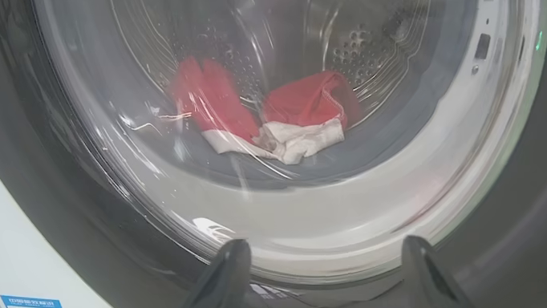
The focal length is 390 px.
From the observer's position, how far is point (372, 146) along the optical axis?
0.378 meters

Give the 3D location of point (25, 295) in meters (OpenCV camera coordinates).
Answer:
(-0.295, 0.169, 0.487)

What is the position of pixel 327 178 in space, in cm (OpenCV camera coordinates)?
(5.5, 2.5, 39.2)

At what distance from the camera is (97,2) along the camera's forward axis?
13.68 inches

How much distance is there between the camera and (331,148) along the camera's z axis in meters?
0.416

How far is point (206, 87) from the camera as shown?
425mm

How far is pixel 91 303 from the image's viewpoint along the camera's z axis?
0.489 metres

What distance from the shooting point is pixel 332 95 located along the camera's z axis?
0.420 meters

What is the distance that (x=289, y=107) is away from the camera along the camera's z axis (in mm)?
437

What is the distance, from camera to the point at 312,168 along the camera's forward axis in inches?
15.87

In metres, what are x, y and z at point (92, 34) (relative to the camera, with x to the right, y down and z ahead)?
(-0.150, -0.099, 0.353)

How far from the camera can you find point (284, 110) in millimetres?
439
